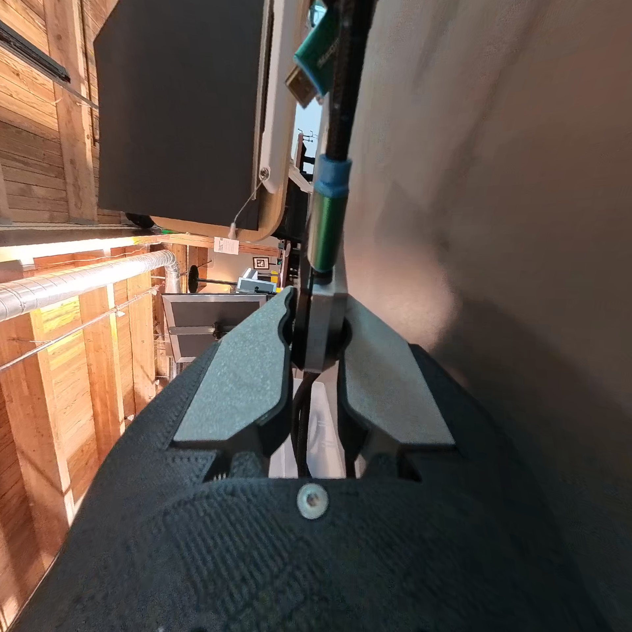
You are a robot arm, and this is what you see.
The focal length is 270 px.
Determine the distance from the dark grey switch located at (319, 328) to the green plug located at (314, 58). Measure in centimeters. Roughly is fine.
Approximately 12 cm
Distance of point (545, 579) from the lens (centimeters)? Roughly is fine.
Approximately 4 cm
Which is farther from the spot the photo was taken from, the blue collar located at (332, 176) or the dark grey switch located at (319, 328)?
The dark grey switch
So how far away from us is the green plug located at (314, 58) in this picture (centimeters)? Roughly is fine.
Approximately 12 cm
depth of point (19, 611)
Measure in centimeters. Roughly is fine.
Approximately 315 cm
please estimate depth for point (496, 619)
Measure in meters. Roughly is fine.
Approximately 0.04 m
